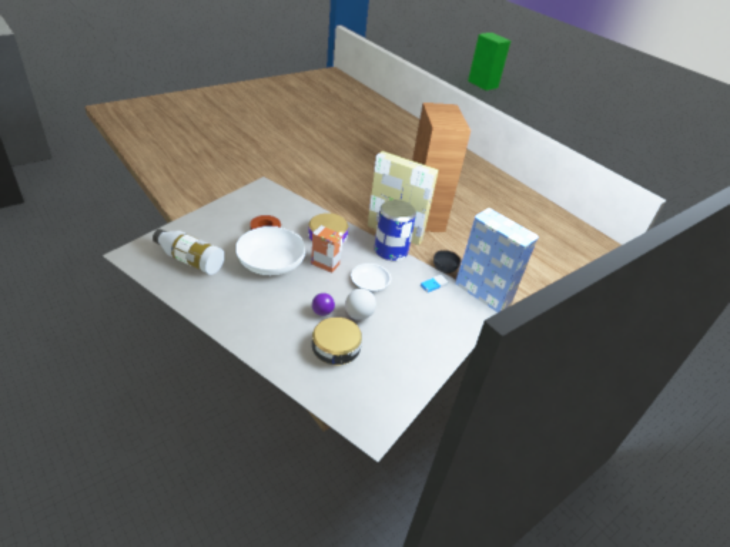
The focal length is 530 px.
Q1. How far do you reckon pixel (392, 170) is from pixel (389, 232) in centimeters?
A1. 13 centimetres.

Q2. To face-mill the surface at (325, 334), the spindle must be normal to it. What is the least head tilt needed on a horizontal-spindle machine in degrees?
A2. 90°.

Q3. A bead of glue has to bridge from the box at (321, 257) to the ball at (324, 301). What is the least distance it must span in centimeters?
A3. 9 centimetres.

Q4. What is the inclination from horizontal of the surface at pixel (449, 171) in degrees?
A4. 90°.

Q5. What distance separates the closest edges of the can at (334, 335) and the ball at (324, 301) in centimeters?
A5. 2 centimetres.

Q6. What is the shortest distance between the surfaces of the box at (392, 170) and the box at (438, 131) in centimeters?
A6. 2 centimetres.

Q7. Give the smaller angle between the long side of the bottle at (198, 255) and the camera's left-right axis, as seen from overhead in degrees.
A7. 27°.

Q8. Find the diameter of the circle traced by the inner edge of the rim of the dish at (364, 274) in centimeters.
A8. 7 centimetres.

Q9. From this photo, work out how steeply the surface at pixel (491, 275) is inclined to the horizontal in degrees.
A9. 90°.

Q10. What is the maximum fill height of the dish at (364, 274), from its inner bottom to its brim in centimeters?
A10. 1 centimetre.

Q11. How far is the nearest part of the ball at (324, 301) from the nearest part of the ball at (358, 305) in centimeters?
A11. 2 centimetres.

